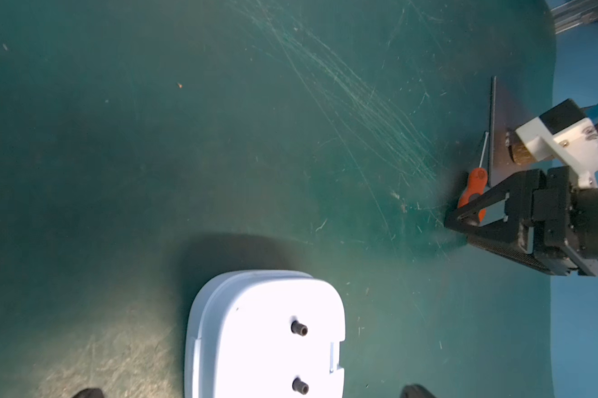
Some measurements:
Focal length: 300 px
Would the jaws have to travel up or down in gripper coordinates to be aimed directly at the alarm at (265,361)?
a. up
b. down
b
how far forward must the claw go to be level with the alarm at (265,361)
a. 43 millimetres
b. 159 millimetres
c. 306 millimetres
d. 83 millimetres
a
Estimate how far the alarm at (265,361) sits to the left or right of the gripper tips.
Right: 5 millimetres.
